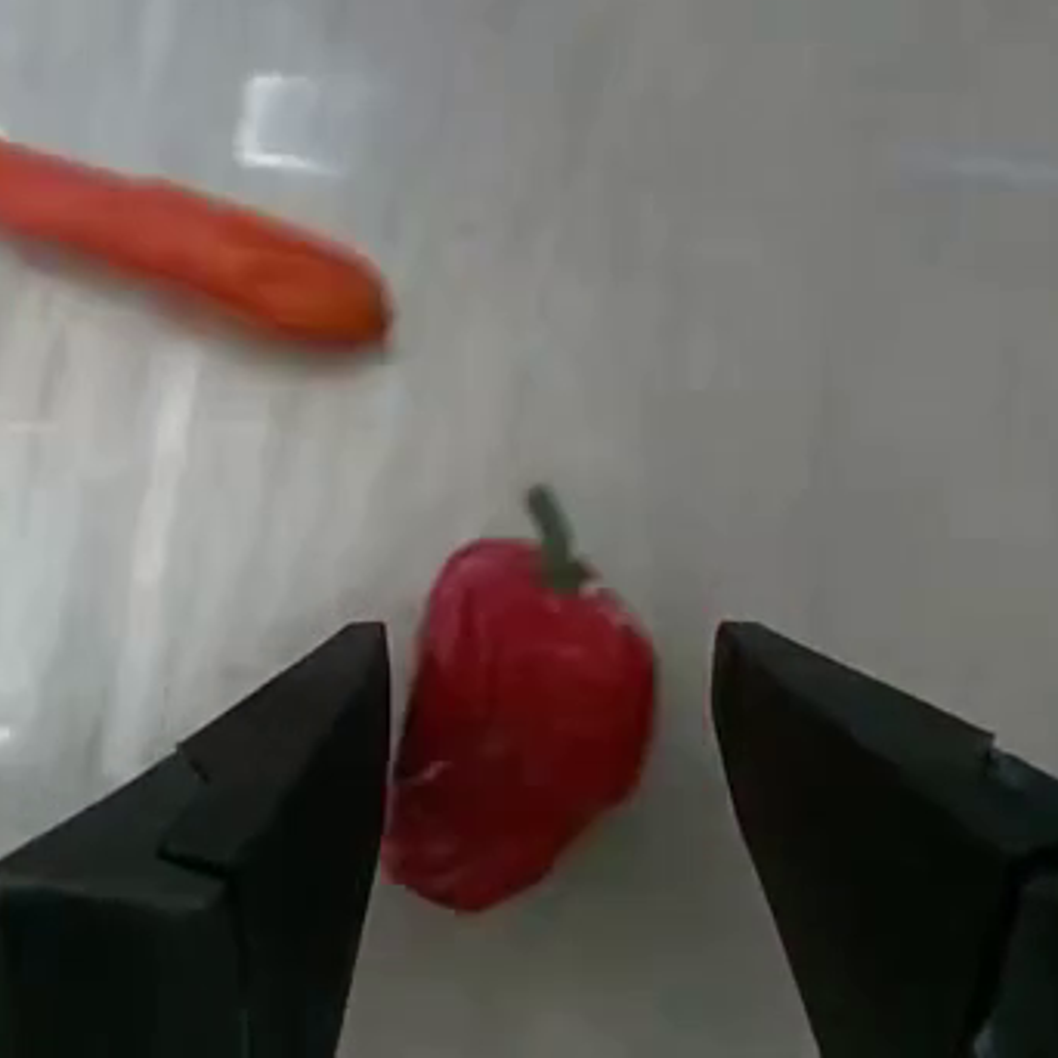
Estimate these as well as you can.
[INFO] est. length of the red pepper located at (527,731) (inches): 1.8
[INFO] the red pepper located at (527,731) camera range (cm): 10.3
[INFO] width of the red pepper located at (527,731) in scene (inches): 1.0
